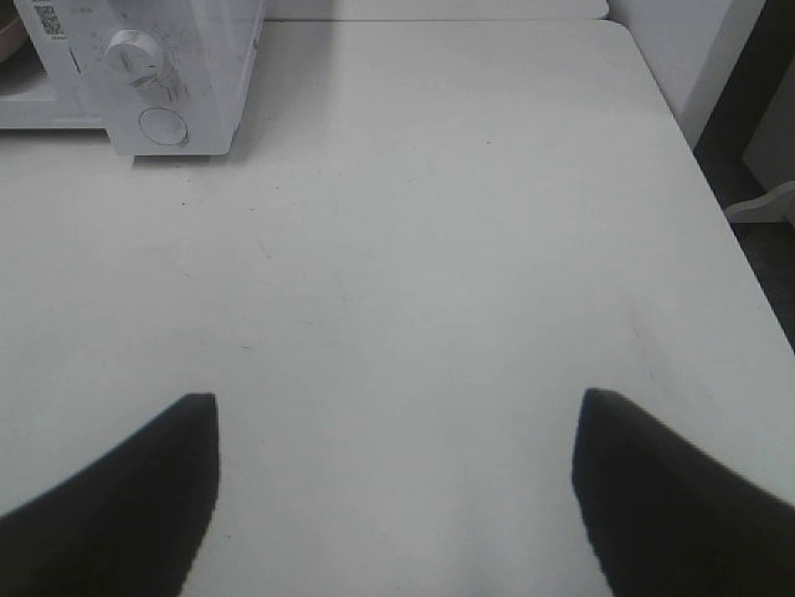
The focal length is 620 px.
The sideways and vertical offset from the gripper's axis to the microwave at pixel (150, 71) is 16.4 cm left and 4.8 cm up.
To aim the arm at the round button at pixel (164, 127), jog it 17.3 cm left and 0.5 cm up.
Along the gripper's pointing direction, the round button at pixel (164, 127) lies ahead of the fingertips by 39.5 cm.
